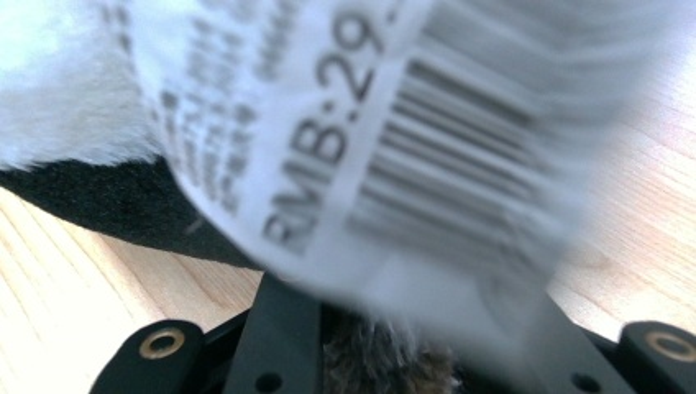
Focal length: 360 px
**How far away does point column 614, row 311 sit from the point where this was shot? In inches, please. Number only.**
4.3

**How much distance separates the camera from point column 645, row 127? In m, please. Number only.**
0.131

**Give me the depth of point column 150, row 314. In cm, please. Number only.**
12.6

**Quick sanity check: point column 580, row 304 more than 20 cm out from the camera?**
nope

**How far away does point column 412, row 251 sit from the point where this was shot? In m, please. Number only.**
0.080

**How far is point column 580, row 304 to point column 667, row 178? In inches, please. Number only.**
2.2

